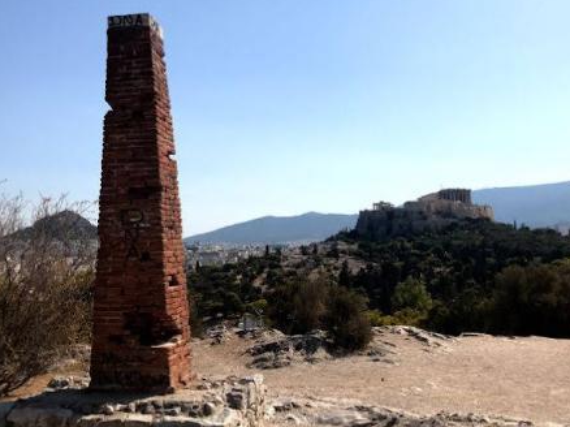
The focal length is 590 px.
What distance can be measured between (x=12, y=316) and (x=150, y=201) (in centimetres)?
619

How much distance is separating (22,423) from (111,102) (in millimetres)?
3886

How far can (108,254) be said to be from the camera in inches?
284

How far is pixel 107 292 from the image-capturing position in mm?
7208

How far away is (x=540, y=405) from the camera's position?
11.5m

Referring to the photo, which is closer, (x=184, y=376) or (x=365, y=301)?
(x=184, y=376)

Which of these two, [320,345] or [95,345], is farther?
[320,345]

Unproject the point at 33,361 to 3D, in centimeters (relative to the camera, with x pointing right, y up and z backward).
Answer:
(-508, -298, -1183)

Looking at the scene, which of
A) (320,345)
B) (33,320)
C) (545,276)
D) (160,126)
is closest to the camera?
(160,126)

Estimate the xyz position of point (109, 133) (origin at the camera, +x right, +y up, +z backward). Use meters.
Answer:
(-2.17, 0.99, -7.32)

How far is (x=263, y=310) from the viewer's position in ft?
108

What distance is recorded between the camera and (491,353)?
18.0 m

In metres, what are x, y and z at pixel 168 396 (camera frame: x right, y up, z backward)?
(-1.37, -2.15, -6.88)

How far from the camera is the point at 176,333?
7300 mm

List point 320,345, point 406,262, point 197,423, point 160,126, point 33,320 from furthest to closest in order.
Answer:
point 406,262
point 320,345
point 33,320
point 160,126
point 197,423

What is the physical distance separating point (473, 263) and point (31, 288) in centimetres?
5594

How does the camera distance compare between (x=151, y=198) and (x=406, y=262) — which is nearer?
(x=151, y=198)

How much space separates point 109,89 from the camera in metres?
7.35

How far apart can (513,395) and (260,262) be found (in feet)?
190

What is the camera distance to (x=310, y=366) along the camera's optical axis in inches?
627

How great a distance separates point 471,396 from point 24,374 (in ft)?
30.7

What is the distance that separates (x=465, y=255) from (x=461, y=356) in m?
53.7

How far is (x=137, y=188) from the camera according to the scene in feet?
23.8
